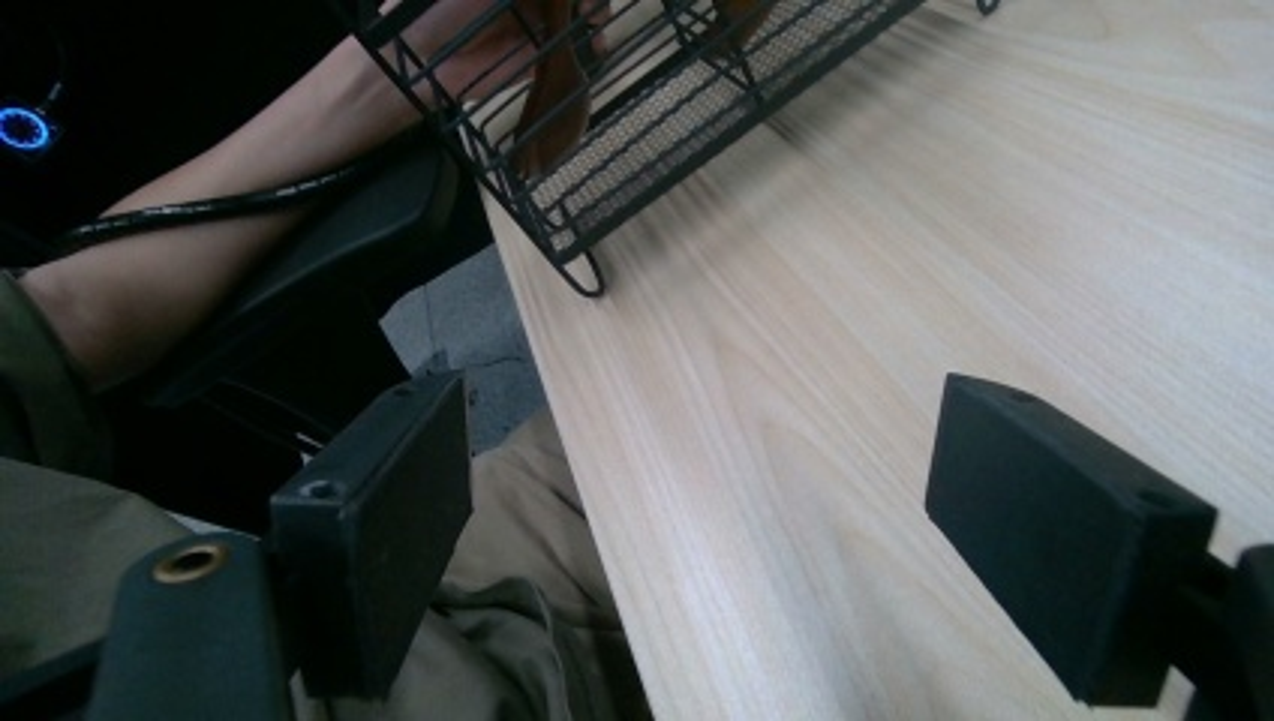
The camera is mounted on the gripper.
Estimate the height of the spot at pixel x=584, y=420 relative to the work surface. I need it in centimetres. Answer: 0.0
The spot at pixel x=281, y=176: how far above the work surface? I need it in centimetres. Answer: 7.6
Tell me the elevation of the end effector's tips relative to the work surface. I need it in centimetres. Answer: 8.5
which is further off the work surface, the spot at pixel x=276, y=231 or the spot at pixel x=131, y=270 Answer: spot at pixel x=131, y=270
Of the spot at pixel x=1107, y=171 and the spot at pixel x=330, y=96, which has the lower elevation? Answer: spot at pixel x=1107, y=171
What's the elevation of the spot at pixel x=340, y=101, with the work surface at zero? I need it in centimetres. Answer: 8.3
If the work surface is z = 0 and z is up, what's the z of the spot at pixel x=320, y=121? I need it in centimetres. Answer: 8.2
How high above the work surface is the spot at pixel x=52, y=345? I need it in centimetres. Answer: 9.2
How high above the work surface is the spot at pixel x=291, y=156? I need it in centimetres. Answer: 7.9
